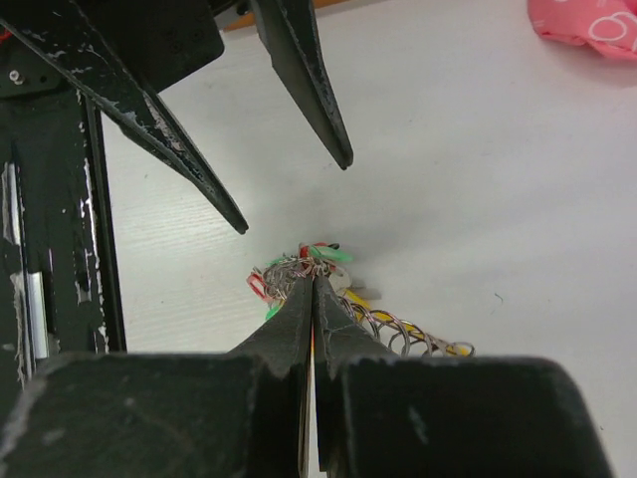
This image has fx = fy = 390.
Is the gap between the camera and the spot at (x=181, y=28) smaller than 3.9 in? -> no
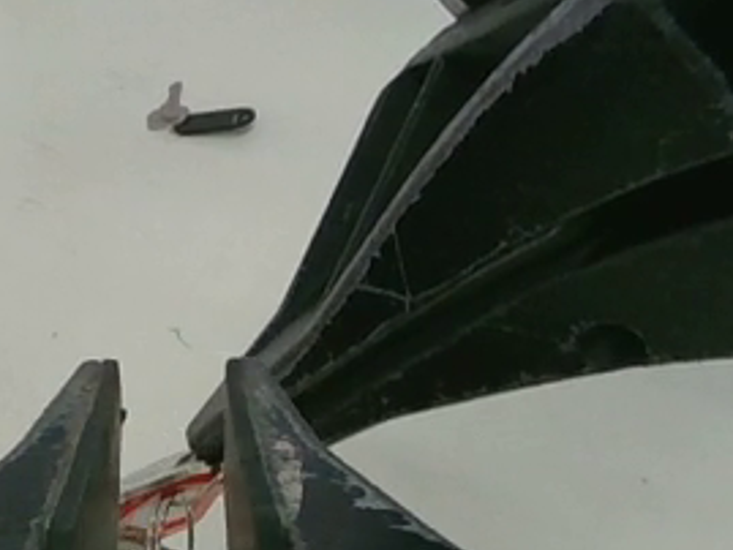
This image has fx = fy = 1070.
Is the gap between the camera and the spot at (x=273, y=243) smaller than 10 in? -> no
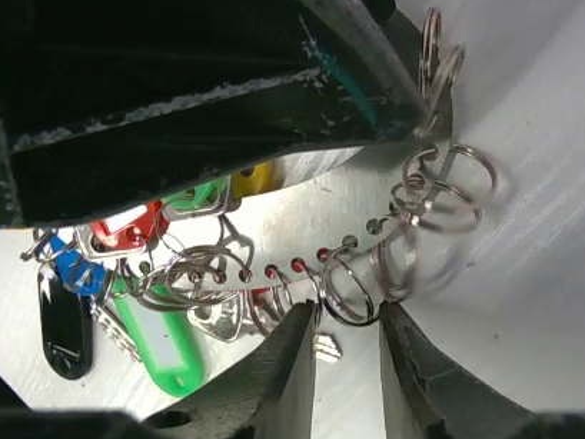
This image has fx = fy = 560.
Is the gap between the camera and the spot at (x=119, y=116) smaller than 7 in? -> yes
